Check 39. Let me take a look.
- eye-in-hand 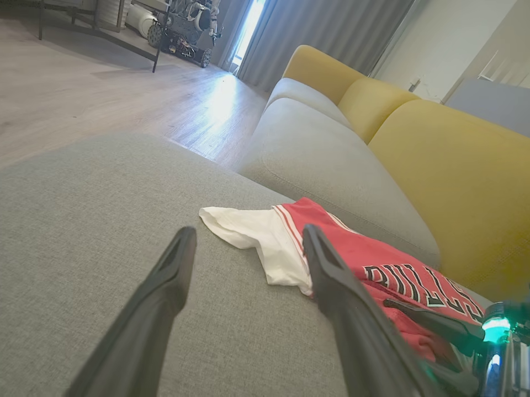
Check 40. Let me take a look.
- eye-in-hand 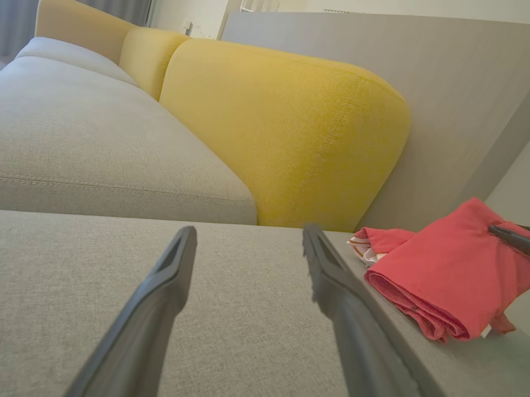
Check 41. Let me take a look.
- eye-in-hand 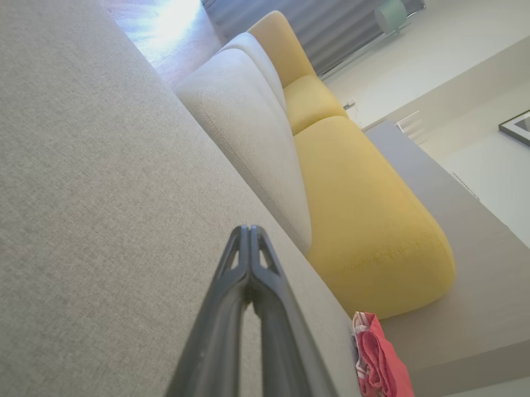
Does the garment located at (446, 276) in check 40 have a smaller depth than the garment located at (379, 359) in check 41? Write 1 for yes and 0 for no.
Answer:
1
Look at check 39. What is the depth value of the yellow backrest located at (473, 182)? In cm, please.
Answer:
approx. 79.2 centimetres
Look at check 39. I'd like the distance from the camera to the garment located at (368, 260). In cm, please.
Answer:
approx. 32.5 centimetres
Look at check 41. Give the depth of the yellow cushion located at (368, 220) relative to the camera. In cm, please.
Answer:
approx. 84.9 centimetres
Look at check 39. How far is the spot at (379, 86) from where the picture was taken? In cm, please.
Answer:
approx. 193.3 centimetres
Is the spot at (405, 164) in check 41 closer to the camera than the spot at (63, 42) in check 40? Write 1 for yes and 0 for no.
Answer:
1
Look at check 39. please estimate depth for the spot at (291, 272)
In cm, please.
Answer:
approx. 27.7 centimetres
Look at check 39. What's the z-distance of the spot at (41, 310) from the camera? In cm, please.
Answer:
approx. 15.9 centimetres
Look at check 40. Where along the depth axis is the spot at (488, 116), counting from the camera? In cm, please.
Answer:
approx. 61.8 centimetres
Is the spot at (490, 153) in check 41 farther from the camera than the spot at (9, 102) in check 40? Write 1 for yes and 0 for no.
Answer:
1
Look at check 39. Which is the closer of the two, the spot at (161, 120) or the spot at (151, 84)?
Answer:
the spot at (161, 120)
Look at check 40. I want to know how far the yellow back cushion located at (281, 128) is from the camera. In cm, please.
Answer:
approx. 65.1 centimetres
